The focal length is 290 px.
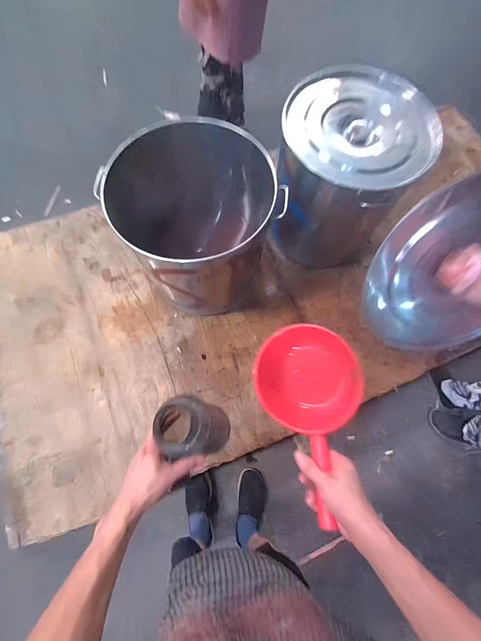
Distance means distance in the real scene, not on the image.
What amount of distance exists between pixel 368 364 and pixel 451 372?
0.561m

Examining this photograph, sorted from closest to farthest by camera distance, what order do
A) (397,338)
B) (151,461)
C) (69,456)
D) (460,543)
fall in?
1. (151,461)
2. (397,338)
3. (69,456)
4. (460,543)

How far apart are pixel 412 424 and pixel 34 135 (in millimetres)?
2951

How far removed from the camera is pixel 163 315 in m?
1.185

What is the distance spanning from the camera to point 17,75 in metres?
1.903

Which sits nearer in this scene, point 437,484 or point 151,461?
point 151,461

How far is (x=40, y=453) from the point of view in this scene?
3.371 feet

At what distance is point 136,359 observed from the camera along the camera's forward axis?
44.62 inches

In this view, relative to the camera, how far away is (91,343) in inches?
44.78

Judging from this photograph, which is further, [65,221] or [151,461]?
[65,221]

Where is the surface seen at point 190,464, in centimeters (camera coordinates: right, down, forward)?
(-8.5, 24.6, 49.5)

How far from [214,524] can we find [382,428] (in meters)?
0.823

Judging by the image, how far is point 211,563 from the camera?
2.032ft

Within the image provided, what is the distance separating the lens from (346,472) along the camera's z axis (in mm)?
453

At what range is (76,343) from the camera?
114.1cm

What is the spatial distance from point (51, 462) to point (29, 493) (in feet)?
0.360

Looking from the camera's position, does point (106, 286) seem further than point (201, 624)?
Yes

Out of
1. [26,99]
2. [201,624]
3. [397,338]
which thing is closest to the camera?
[201,624]

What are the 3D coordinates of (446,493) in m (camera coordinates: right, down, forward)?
(0.926, 0.778, 1.298)

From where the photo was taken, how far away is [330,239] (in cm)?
121.2

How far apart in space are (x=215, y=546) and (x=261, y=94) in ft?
8.984

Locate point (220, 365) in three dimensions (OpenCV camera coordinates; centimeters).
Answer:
(-7.7, 17.5, 113.1)

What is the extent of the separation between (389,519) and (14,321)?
1778 mm
